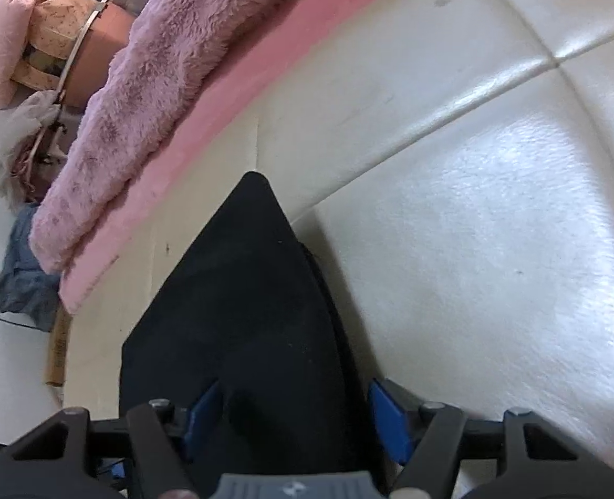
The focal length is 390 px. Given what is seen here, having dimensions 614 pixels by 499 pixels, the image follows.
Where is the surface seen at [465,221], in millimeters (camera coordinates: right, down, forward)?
(66, -13, 154)

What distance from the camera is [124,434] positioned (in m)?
0.079

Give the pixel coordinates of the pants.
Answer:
(248, 307)

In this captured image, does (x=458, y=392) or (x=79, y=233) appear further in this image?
(x=79, y=233)

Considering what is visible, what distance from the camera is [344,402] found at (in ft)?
0.444

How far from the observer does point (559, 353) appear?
0.356 feet

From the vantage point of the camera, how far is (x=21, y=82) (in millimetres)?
1545

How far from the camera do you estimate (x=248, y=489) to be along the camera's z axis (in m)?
0.054

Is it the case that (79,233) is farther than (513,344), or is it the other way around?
(79,233)

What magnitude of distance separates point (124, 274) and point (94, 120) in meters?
0.227

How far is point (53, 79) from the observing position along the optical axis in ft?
5.195

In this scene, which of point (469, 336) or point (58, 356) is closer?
point (469, 336)

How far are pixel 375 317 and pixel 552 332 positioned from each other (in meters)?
0.081

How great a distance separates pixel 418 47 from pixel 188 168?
292 millimetres

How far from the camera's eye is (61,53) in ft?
4.838

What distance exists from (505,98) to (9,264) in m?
1.685

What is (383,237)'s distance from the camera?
0.186 meters

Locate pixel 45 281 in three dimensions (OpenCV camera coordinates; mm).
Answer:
(-1028, 99, 1296)
